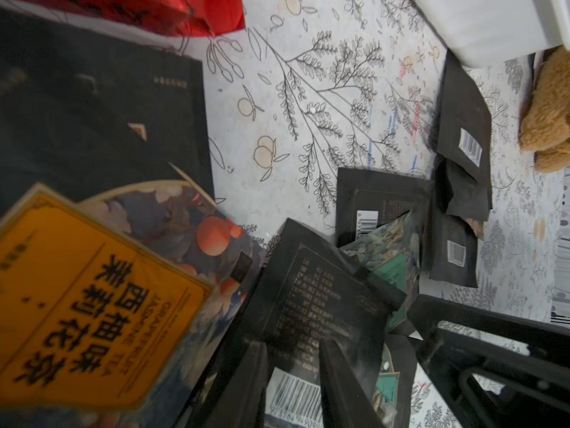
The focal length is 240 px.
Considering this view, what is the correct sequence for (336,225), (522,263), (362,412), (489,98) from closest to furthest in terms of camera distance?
(362,412), (336,225), (489,98), (522,263)

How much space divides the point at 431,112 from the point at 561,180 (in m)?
0.504

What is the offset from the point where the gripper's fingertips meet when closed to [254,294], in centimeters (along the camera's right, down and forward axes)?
(-1.4, -2.0, 0.4)

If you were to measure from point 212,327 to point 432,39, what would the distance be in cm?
23.3

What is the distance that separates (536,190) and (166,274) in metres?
0.517

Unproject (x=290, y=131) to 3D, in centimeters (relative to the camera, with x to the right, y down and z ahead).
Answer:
(0.3, -3.7, 11.6)

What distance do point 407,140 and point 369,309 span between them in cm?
11.4

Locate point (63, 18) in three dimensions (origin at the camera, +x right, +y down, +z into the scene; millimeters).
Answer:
(-65, -54, 72)

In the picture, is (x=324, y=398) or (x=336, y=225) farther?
(x=336, y=225)

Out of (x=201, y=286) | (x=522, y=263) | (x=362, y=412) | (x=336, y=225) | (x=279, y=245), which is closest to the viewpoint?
(x=362, y=412)

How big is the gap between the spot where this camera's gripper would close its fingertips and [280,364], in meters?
0.009

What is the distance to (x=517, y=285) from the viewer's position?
0.331m

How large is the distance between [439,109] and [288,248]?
0.574ft

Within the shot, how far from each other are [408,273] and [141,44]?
175 millimetres

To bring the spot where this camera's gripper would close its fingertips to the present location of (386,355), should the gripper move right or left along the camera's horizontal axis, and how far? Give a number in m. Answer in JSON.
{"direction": "right", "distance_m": 0.059}

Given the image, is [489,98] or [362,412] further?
[489,98]

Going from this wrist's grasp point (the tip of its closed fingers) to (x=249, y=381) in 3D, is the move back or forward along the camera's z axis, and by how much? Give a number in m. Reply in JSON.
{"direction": "back", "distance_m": 0.024}

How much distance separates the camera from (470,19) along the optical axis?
0.522 ft

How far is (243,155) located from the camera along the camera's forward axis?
0.339 ft

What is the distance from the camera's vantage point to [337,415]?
2.49 inches

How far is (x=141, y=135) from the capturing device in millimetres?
75

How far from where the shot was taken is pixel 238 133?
0.333ft

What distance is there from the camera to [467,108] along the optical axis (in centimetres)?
19.7

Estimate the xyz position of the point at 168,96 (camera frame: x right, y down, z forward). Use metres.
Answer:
(-0.038, -0.036, 0.080)

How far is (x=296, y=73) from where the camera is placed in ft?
0.382

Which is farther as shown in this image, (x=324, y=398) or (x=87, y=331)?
(x=324, y=398)

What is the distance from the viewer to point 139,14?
2.96 inches
